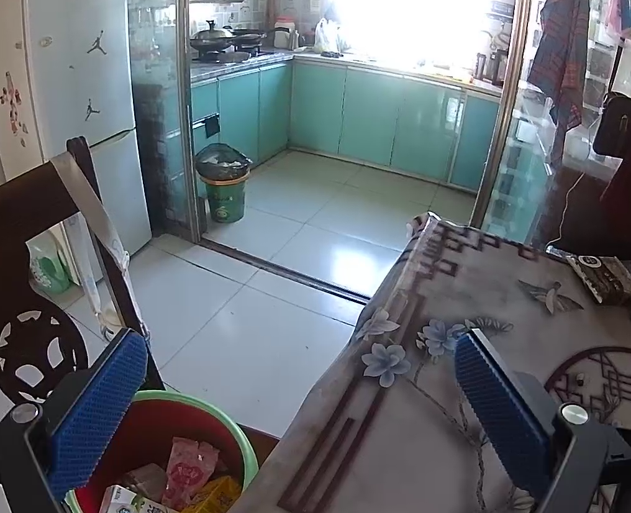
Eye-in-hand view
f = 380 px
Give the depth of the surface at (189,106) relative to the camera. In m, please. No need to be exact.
1.5m.

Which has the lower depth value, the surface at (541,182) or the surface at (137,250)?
The surface at (541,182).

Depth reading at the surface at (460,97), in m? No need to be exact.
2.2m.

